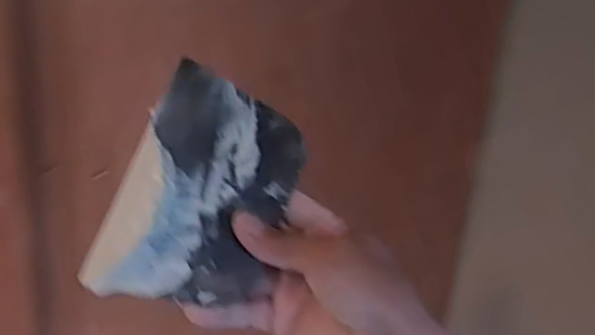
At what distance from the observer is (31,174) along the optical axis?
65.7 centimetres

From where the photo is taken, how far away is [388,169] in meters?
0.683

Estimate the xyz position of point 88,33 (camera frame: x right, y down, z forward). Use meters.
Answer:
(-0.209, -0.134, 0.607)

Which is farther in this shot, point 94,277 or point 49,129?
point 49,129

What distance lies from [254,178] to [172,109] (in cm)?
6.7

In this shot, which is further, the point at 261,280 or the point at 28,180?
the point at 28,180

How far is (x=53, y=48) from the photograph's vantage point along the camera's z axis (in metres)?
0.605

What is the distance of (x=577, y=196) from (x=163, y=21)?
425 millimetres

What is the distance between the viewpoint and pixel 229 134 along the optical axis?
0.384 meters

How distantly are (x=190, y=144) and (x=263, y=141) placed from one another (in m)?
0.046

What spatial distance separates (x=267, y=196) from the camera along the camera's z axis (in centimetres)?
38.6

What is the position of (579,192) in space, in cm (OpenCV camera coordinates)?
(23.1, 2.0, 49.7)

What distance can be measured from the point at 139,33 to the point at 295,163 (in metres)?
0.304

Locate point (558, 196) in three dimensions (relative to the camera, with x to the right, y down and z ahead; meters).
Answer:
(0.225, 0.025, 0.522)

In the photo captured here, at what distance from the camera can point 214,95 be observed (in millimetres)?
385

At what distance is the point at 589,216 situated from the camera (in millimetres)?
493

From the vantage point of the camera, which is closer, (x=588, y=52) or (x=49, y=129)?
(x=588, y=52)

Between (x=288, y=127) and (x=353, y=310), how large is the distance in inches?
4.84

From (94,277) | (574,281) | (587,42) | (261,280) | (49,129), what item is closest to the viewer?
(94,277)

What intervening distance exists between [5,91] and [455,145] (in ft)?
1.531

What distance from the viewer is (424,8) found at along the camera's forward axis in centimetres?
62.5

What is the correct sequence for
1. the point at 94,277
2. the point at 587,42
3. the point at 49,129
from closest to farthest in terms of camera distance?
the point at 94,277
the point at 587,42
the point at 49,129

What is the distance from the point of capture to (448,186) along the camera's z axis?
64.8 cm
